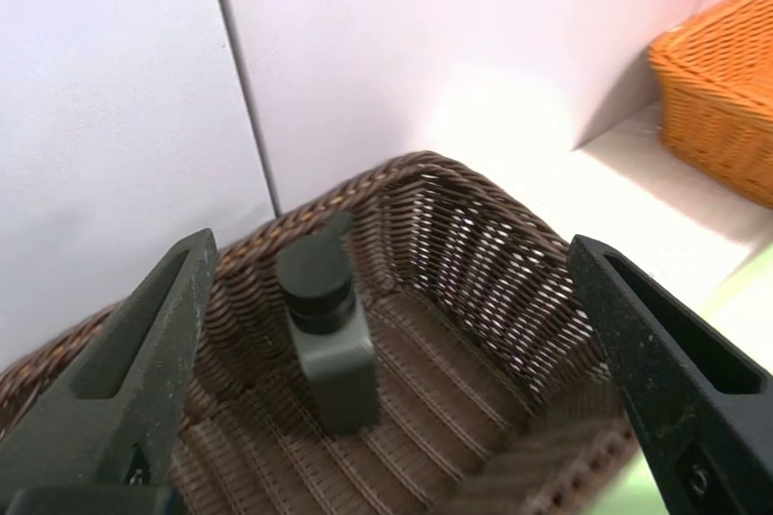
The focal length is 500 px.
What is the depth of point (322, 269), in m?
0.21
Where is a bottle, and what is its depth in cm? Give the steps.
Position in the image: (326, 319)
Edges: (289, 331), (365, 318)
Apparent size = sqrt((365 - 289)**2 + (331 - 318)**2) = 77 px
Real size ~ 3.5 cm
Distance from the camera = focal length * real size / apparent size = 500 * 3.5 / 77 = 22.7 cm
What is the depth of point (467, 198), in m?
0.29
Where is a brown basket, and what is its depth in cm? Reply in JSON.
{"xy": [498, 443], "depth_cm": 29.4}
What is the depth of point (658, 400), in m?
0.09
